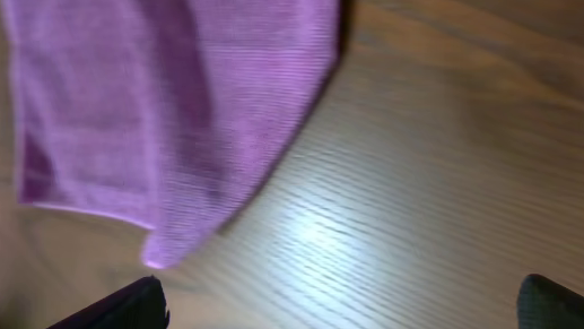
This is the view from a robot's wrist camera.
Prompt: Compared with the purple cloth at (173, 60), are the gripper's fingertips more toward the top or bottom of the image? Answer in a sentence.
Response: The gripper's fingertips are nearer the bottom of the image than the purple cloth at (173, 60).

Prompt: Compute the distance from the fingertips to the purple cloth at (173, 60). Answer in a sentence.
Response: The gap between the jaw tips and the purple cloth is about 20.3 centimetres.

